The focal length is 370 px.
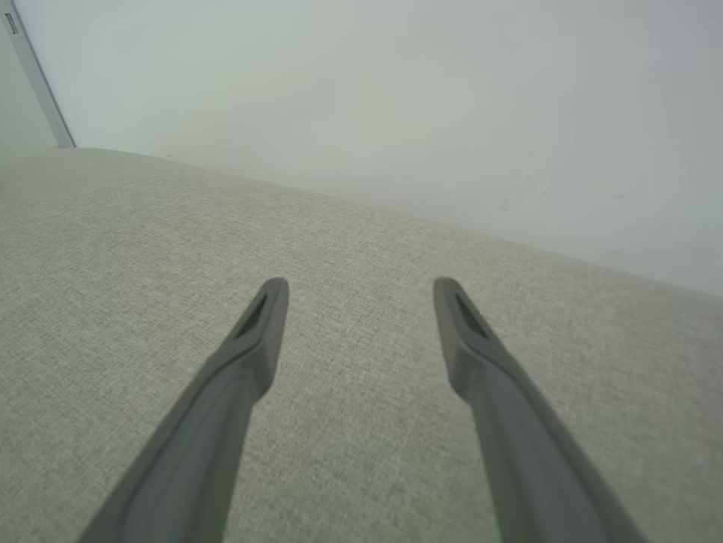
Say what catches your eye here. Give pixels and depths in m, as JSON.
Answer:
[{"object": "plain pale wall", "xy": [405, 91], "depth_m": 0.426}]

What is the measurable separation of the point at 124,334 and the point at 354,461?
13.3 centimetres

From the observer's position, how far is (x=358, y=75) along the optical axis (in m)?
0.440

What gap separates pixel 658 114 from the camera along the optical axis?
0.327 m

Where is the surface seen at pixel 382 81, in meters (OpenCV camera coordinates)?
(0.024, -0.226, 0.431)

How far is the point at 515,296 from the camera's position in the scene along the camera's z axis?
0.700 ft

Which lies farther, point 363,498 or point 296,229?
point 296,229

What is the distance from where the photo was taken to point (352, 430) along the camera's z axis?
0.474 feet

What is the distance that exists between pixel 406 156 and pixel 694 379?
14.72 inches

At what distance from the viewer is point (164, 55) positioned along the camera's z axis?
571 mm

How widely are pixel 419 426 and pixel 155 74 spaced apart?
2.323ft

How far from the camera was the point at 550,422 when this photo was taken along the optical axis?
6.7 centimetres

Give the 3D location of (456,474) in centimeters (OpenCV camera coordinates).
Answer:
(3.4, 7.2, 13.1)

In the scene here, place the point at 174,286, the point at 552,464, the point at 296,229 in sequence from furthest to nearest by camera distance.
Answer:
1. the point at 296,229
2. the point at 174,286
3. the point at 552,464

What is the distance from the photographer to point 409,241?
264mm

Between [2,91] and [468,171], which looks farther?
[2,91]

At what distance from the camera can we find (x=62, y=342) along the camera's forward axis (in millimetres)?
179

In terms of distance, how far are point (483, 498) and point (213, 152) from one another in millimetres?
659
